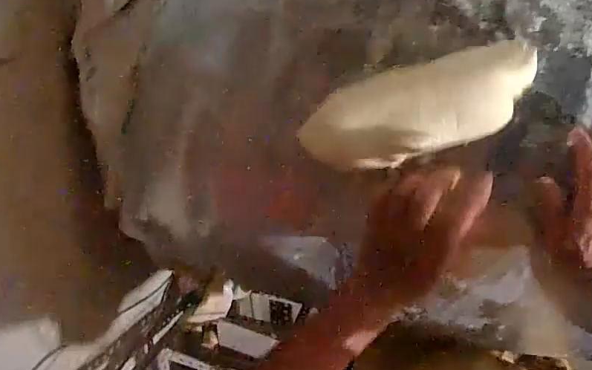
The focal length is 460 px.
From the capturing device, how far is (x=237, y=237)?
594mm

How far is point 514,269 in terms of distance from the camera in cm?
46.0

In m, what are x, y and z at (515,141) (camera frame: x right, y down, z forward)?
(0.225, -0.043, 0.429)

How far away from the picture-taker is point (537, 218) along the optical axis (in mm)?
426

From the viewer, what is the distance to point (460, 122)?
38.6 cm

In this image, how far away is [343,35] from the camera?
18.53 inches

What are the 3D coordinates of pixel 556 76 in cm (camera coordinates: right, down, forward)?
(26.8, -11.1, 41.0)

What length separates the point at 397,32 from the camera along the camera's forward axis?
0.454 m

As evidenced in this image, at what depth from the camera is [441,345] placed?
20.67 inches

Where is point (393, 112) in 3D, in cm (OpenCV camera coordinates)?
(8.6, -6.4, 39.2)

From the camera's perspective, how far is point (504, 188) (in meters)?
0.439

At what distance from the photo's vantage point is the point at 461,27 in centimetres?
43.0
